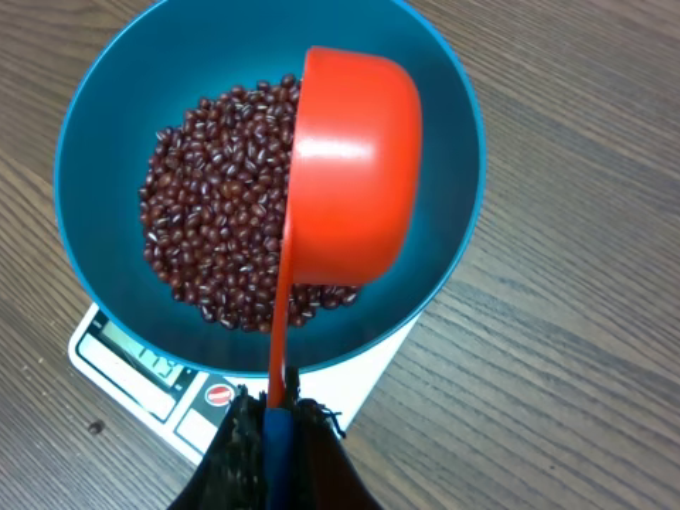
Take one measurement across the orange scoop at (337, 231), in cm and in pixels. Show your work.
Real size: about 2.8 cm
Opposite edges: (286, 225), (402, 240)
Apparent size = sqrt((402 - 286)^2 + (240 - 225)^2) = 117 px
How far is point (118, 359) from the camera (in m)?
0.252
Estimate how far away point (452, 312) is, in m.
0.254
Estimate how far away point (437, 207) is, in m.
0.194
